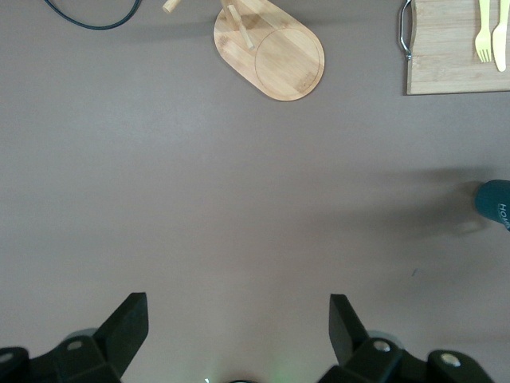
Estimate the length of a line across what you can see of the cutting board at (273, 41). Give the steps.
Actual span ≈ 13.5 cm
Edges: (246, 78), (292, 17)
Apparent span = √((292 − 246)² + (78 − 17)²) = 76 px
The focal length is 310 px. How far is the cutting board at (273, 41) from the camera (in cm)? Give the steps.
Depth = focal length × actual span / apparent span = 310 × 13.5 / 76 = 55.1 cm
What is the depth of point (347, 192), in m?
0.617
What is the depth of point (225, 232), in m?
0.636
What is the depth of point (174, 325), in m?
0.675
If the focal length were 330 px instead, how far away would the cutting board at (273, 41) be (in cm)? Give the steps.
Depth = focal length × actual span / apparent span = 330 × 13.5 / 76 = 58.6 cm
